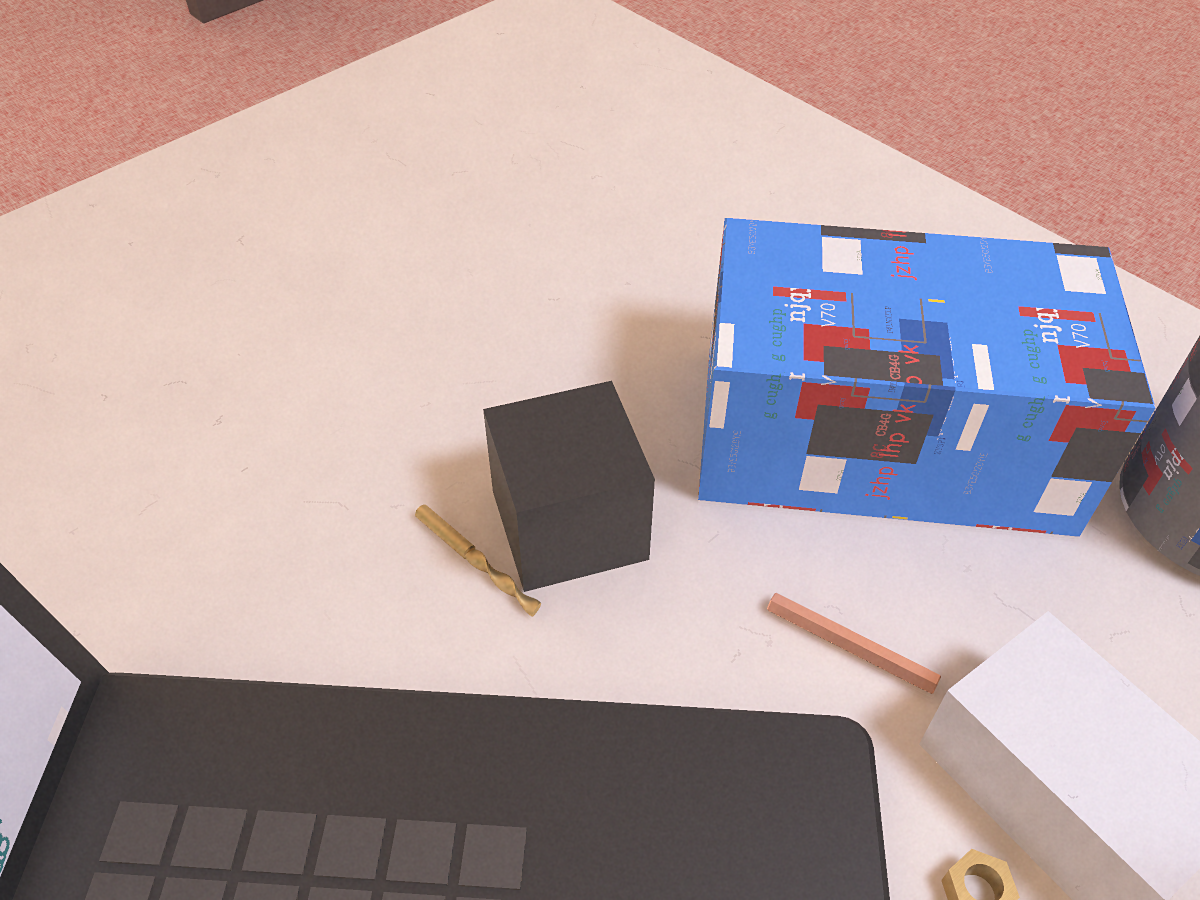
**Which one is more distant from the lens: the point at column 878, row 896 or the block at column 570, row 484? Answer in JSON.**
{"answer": "block at column 570, row 484"}

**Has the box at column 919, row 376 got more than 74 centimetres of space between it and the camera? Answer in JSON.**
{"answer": false}

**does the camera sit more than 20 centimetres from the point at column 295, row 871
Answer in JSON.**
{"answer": true}

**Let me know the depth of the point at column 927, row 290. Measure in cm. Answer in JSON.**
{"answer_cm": 34.8}

